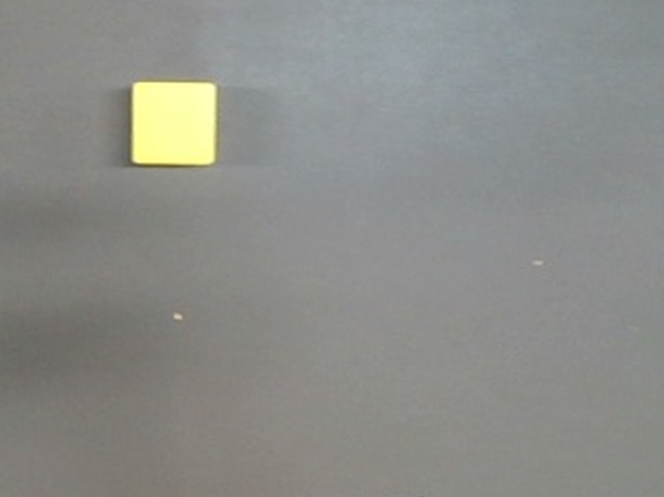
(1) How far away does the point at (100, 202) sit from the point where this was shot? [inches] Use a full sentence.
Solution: From the viewpoint of this photo, the point at (100, 202) is 21.6 inches away.
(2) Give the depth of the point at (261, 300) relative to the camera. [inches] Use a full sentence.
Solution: The distance from the camera to the point at (261, 300) is 22.6 inches.
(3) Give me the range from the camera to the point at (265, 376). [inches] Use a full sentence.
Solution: By my estimate, the point at (265, 376) is 23.0 inches from the camera.
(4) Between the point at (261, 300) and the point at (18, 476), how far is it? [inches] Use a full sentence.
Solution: The distance of the point at (18, 476) from the point at (261, 300) is about 8.4 inches.
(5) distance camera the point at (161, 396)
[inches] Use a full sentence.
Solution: The distance between the lens and the point at (161, 396) is 22.7 inches.
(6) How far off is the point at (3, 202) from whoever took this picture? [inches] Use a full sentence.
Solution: The point at (3, 202) sits 21.2 inches from the camera.
